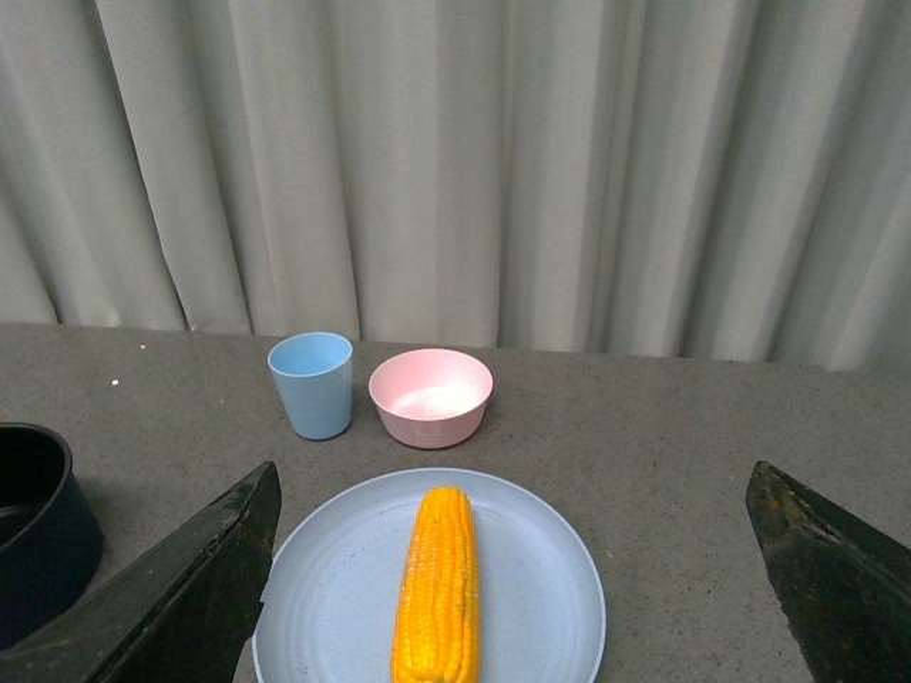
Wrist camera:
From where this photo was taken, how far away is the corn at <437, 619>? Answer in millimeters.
328 millimeters
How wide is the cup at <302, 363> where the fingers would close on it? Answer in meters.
0.067 meters
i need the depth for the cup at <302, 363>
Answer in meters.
0.567 meters
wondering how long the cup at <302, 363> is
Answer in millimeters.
105 millimeters
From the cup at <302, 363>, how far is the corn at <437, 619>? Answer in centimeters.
31.3 centimeters
